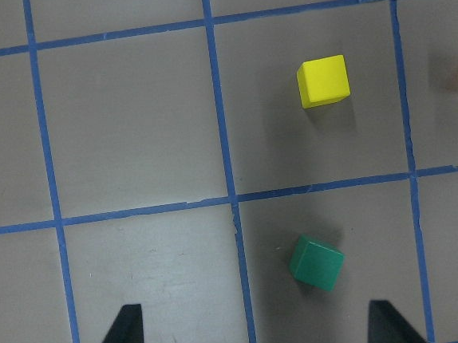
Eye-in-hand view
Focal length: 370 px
(1) How far in front of the end effector tip, along its axis, is the green cube at 316,262?
Solution: approx. 27.9 cm
(2) By how much, and which way, is the yellow cube at 323,84 off to the side of the gripper?
Solution: right by 10.3 cm
(3) In the direction the gripper is pointing, how far off is the yellow cube at 323,84?
Solution: approx. 29.7 cm
(4) To line the tool tip up with the yellow cube at 323,84, do you move up or down in the image?
Solution: up
(5) how much do we shift the wrist sideways to center the fingers on the green cube at 316,262
Solution: right by 9.6 cm
